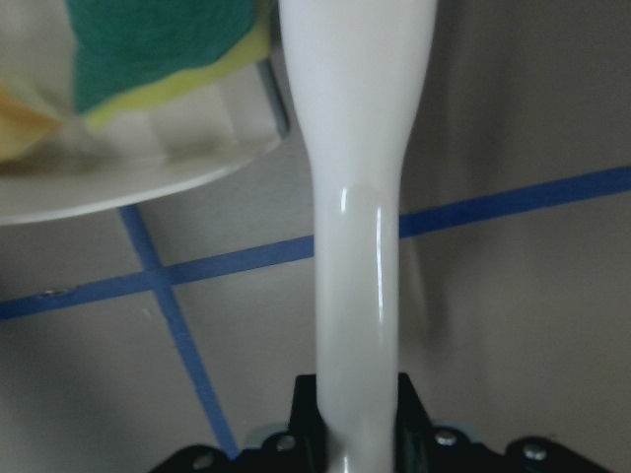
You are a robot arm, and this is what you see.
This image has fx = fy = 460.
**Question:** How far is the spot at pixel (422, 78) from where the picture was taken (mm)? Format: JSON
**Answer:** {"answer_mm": 112}

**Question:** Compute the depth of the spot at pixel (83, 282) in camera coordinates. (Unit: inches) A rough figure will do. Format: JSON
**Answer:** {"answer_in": 9}

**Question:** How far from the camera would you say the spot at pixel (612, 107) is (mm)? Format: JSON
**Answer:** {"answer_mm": 162}

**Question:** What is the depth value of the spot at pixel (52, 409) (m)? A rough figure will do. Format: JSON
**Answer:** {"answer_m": 0.25}

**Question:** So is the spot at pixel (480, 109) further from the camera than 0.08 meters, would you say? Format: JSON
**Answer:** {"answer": true}

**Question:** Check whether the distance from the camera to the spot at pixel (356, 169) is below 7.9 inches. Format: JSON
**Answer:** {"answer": true}

